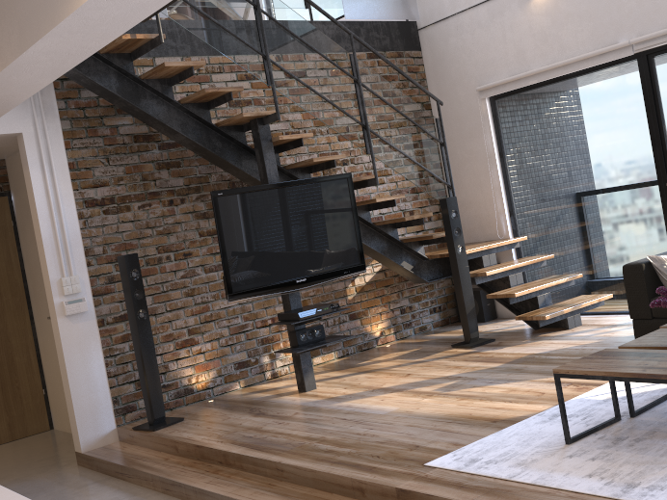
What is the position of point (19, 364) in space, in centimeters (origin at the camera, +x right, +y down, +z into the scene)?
(-272, 99, 750)

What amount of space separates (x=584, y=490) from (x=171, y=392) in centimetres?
384

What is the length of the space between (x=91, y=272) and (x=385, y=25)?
145 inches

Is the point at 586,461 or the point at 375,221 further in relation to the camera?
the point at 375,221

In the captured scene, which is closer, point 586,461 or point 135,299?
point 586,461

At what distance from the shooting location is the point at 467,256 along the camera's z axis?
727 cm

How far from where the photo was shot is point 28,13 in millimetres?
3903

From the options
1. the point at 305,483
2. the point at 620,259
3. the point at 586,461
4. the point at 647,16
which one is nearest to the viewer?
the point at 586,461

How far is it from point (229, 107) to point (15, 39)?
9.60 feet

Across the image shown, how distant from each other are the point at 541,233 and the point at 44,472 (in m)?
4.49

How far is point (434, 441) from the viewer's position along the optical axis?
4329 mm

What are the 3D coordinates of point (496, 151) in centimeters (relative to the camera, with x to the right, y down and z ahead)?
(149, -90, 777)

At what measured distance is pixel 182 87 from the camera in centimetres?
668

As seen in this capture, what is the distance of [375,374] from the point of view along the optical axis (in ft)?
21.0

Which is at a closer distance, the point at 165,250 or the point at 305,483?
the point at 305,483

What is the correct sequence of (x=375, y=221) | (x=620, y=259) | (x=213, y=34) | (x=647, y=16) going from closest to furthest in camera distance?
(x=213, y=34) < (x=647, y=16) < (x=620, y=259) < (x=375, y=221)

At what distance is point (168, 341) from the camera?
6449mm

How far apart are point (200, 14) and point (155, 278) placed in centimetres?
198

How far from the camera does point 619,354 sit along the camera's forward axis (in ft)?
12.9

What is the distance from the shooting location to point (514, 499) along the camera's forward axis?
10.9 ft

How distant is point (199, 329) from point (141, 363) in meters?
0.78

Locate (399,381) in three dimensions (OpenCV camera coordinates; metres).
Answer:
(0.46, 0.92, 5.99)

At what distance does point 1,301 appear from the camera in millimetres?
7445
